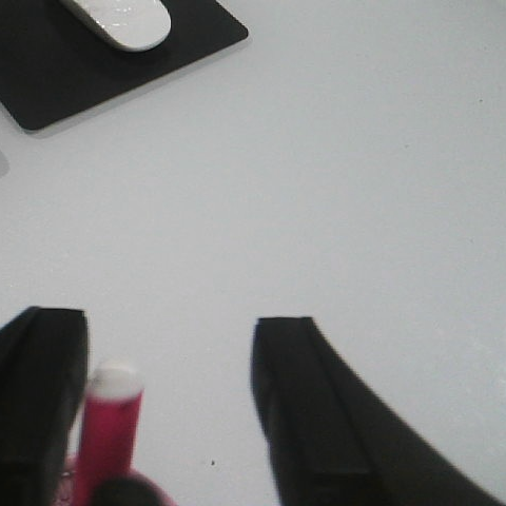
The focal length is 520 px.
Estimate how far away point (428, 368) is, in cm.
29.6
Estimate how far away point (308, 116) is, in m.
0.392
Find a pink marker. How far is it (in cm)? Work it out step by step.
Location: (102, 447)
Endpoints: (81, 431), (133, 439)
Apparent size = √((133 − 81)² + (439 − 431)²) = 53 px
Real size ≈ 1.6 cm
Distance from the camera = focal length × real size ÷ apparent size = 520 × 1.6 ÷ 53 = 15.7 cm
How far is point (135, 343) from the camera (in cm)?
28.0
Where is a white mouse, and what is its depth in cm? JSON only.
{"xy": [133, 25], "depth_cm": 38.7}
